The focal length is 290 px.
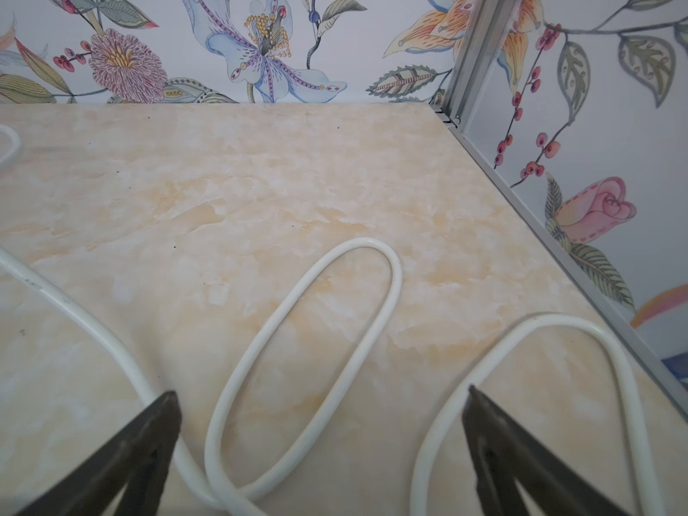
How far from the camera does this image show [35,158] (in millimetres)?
256

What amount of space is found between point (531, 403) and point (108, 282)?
0.272m

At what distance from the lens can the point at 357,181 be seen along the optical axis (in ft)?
0.947

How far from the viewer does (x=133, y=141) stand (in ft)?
0.956

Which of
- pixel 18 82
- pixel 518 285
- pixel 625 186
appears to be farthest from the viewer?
pixel 18 82

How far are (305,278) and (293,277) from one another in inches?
0.41

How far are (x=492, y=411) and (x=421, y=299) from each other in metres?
0.120

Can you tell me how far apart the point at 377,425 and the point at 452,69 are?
0.475 meters

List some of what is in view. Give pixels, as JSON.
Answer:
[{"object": "white cable", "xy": [307, 330]}]

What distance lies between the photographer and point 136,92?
371 millimetres

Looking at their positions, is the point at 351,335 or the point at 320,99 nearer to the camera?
the point at 351,335

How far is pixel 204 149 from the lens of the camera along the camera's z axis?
0.971 ft

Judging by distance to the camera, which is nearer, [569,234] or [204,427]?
[204,427]

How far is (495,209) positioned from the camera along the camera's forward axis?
28.2 cm

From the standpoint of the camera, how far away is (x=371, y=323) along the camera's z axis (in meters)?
0.192

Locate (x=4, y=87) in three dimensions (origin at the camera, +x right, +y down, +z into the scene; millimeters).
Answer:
(-441, -207, 331)

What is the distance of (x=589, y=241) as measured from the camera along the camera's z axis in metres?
0.314

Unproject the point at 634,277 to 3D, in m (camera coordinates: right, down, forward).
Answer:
(0.257, 0.016, 0.279)
